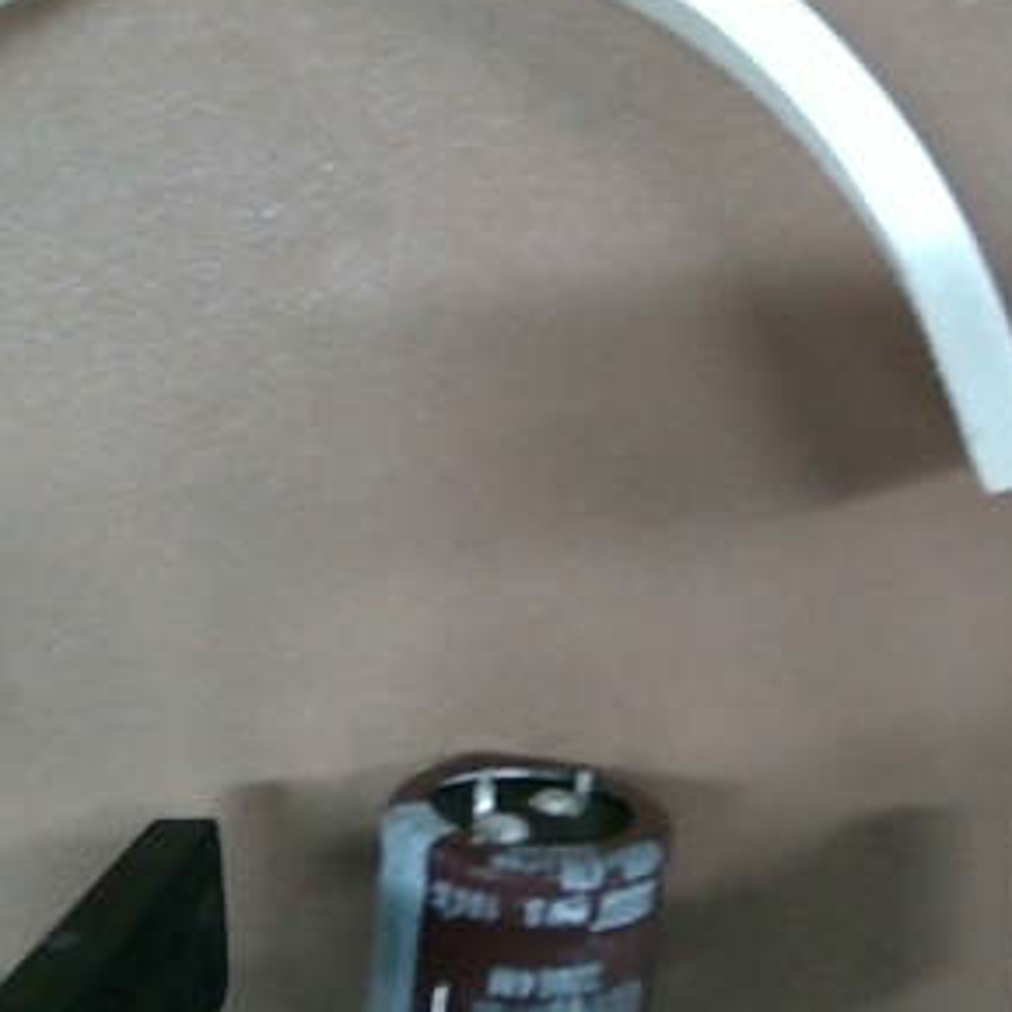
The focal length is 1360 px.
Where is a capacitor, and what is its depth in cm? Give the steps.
Position in the image: (520, 989)
Edge pixels: (369, 976), (645, 1002)
Span in the image = √((645 − 369)² + (1002 − 976)²) = 277 px
Actual span ≈ 2.8 cm
Distance from the camera = focal length × actual span / span in the image = 1360 × 2.8 / 277 = 13.7 cm
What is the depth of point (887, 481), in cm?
15.6
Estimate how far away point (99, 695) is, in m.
0.156
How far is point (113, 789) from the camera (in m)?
0.157
